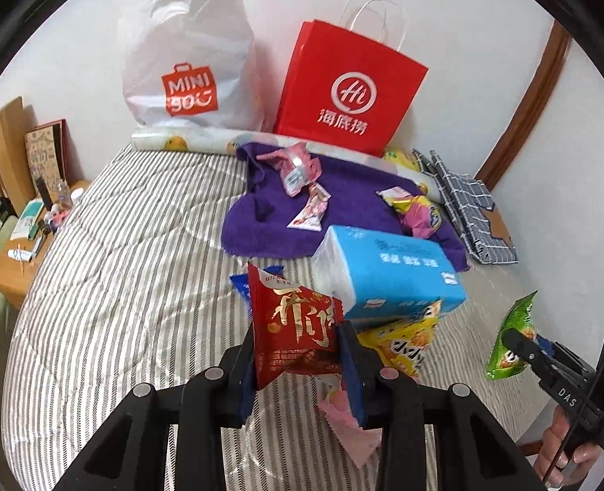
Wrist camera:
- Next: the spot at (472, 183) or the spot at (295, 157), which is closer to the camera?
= spot at (295, 157)
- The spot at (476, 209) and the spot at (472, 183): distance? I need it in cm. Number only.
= 11.2
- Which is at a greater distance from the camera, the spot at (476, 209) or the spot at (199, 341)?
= spot at (476, 209)
